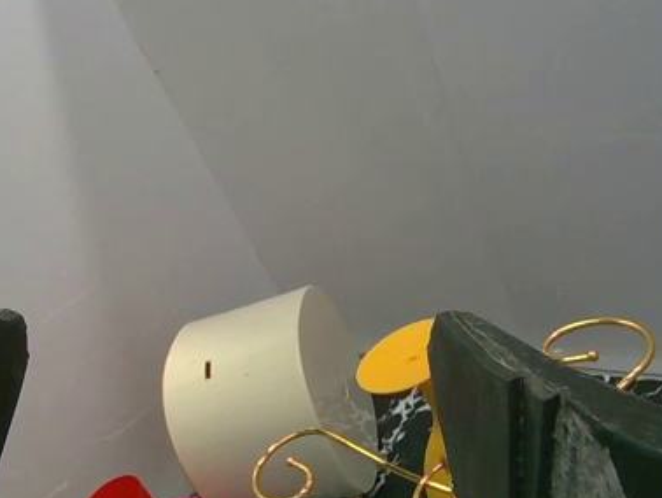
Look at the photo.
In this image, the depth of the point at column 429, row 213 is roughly 88 centimeters.
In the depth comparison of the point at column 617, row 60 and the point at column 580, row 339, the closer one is the point at column 617, row 60.
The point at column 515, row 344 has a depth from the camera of 12 centimeters.
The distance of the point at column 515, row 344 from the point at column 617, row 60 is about 61 centimeters.
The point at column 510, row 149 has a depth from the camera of 77 centimeters.
